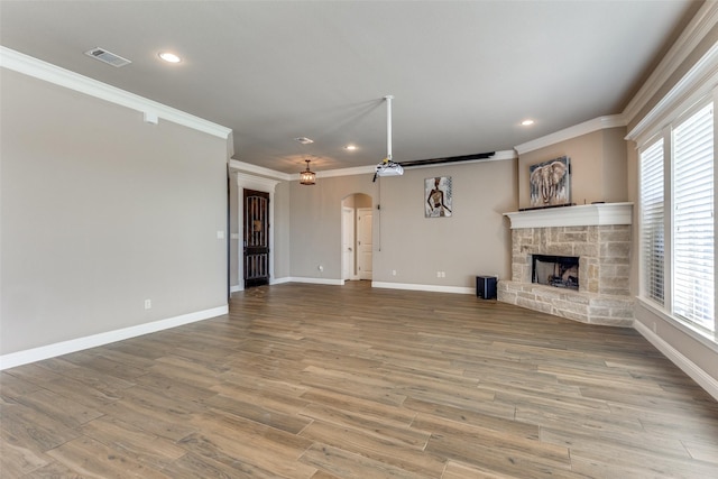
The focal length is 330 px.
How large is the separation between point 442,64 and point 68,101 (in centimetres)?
399

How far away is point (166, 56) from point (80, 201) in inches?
74.1

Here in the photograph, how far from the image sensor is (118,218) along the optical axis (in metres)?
3.99

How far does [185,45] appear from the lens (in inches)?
117

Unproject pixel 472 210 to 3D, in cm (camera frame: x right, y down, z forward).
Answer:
(247, -63, 721)

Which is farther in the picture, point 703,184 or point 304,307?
point 304,307

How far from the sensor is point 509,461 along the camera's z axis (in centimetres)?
184

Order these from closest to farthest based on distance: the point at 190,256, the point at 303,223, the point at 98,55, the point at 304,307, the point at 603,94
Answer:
the point at 98,55
the point at 603,94
the point at 190,256
the point at 304,307
the point at 303,223

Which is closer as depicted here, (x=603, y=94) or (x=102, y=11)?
(x=102, y=11)

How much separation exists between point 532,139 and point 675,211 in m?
2.99

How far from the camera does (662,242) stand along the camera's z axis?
12.5ft

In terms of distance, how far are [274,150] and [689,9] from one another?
5.85 m

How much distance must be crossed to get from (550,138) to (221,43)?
5315mm

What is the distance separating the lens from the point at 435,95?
411 centimetres

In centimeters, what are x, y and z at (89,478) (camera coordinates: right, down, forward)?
(-140, 124, 172)

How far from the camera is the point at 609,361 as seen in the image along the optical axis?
10.8 ft

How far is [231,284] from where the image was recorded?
7582 mm

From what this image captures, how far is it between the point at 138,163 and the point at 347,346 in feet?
11.3

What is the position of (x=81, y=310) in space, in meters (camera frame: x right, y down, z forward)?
(-3.06, 0.78, 3.66)

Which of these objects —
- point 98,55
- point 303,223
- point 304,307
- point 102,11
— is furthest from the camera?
point 303,223

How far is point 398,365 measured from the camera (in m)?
3.23

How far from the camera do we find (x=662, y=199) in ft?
12.3

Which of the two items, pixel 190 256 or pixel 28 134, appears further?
pixel 190 256
